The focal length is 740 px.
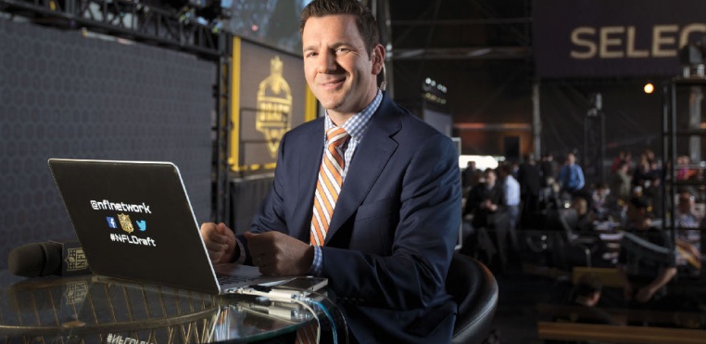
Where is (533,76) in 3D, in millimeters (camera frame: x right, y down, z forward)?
(3529, -1869, 14497)

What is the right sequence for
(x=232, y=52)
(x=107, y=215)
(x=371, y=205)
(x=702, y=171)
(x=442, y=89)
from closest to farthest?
(x=107, y=215)
(x=371, y=205)
(x=232, y=52)
(x=702, y=171)
(x=442, y=89)

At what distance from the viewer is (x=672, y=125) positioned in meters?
6.85

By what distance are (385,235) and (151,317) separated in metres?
0.60

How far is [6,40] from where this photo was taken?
14.0ft

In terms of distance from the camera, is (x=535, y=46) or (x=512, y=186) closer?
(x=512, y=186)

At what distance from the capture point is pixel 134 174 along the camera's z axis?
49.5 inches

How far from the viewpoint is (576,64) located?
11318mm

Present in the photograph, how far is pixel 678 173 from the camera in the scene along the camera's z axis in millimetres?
10154

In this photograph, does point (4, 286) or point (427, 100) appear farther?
point (427, 100)

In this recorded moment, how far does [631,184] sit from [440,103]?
11.5 feet

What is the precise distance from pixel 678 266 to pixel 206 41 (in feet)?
15.7

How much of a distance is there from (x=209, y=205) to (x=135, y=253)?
578 centimetres

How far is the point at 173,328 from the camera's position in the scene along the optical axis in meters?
1.18

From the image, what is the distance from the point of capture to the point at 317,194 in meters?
1.80

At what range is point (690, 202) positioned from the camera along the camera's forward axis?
6.98 m

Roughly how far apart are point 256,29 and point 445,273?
6.97m

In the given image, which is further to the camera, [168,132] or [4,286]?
[168,132]

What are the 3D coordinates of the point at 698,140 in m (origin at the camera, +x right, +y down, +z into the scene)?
(6.31, -0.58, 13.45)

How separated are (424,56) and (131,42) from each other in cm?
989

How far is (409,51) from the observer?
50.6 ft

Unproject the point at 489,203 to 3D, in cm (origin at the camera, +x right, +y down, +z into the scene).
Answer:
(144, 33, 781)

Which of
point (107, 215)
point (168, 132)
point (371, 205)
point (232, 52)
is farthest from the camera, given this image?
point (232, 52)
